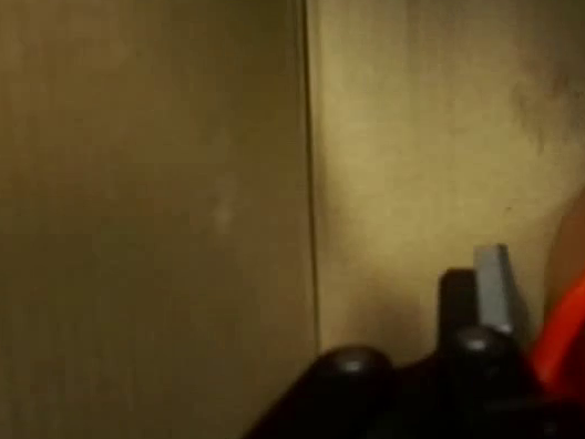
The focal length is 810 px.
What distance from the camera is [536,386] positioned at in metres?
0.111

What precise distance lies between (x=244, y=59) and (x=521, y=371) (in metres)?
0.098

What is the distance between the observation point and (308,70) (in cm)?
21.3

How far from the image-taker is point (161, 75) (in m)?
0.153

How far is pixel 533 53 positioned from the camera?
0.193 meters

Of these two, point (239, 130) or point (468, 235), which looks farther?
point (468, 235)

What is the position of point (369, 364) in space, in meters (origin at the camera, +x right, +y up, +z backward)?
(0.011, -0.021, -0.117)

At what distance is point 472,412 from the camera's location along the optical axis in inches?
4.12

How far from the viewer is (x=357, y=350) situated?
0.393 ft

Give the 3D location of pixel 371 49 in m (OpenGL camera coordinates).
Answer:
(0.020, 0.043, -0.205)

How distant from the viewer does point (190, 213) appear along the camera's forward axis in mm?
164

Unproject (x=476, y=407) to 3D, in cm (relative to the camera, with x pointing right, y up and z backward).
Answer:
(2.4, -2.5, -10.5)

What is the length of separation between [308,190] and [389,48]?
1.68 inches

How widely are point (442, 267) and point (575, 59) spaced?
6.4 centimetres

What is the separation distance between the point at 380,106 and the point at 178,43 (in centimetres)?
6.6

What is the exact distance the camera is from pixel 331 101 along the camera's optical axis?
0.212m

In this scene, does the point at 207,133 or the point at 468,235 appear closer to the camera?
the point at 207,133

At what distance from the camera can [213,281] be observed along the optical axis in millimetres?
173

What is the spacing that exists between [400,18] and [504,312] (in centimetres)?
9.5

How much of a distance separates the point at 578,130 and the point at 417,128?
4.1cm
